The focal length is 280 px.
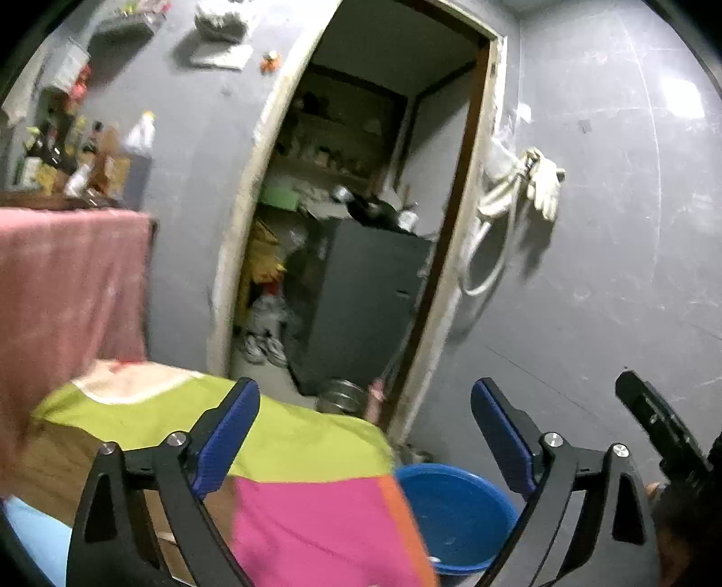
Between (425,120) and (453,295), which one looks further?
(425,120)

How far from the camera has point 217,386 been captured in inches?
15.13

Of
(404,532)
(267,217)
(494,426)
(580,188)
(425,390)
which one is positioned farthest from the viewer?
(267,217)

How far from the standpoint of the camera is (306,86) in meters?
1.580

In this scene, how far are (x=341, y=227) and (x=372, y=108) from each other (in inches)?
55.97

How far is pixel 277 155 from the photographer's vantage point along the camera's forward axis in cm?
166.2

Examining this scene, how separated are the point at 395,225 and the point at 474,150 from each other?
634 millimetres

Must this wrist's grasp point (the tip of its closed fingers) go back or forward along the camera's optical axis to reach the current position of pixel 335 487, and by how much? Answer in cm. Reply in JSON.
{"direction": "forward", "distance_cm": 13.5}

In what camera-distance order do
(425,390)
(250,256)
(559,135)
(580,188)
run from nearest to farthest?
(580,188) → (559,135) → (425,390) → (250,256)

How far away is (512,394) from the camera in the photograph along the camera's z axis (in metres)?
0.725

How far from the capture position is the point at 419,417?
1047 millimetres

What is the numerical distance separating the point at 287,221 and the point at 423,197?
2.984 ft

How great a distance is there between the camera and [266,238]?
5.094ft

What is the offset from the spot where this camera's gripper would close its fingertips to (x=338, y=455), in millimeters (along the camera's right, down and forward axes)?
(-30, 156, 182)

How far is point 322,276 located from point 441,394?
2.245 ft

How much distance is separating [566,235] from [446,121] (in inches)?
44.47

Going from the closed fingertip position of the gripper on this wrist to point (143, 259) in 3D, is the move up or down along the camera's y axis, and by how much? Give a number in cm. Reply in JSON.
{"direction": "up", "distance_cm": 13.9}

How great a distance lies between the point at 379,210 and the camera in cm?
133.8

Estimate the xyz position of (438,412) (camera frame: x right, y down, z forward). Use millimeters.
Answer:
(306, 432, 1022)

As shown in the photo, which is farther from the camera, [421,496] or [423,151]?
[423,151]

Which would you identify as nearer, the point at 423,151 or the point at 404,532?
the point at 404,532

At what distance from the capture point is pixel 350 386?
1.198 metres

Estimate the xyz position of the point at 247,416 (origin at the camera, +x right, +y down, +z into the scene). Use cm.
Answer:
(-4.8, 4.7, 10.2)

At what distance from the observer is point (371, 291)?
122.6cm

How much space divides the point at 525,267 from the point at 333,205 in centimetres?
143.9

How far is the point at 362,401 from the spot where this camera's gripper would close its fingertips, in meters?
1.116

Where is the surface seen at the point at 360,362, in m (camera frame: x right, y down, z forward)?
(-0.008, 0.277, 1.303)
